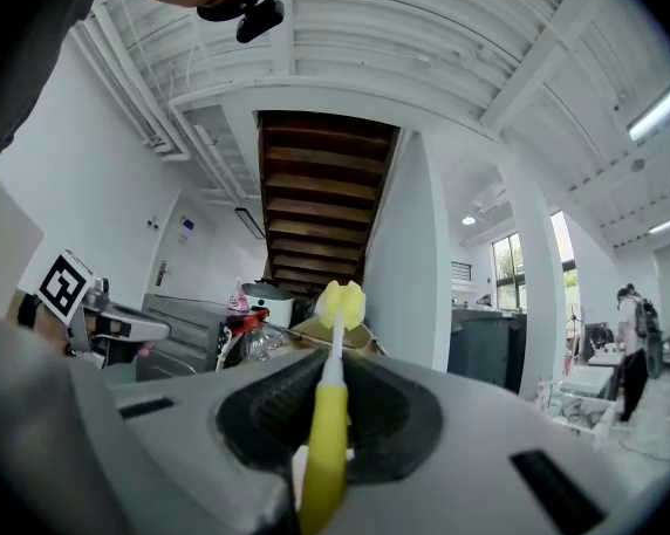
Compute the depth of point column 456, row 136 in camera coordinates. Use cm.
106 centimeters
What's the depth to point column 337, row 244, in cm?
225 centimeters
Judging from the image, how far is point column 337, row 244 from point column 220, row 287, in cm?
250 centimeters
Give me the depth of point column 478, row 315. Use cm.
86 centimeters
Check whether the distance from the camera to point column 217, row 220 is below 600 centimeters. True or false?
true
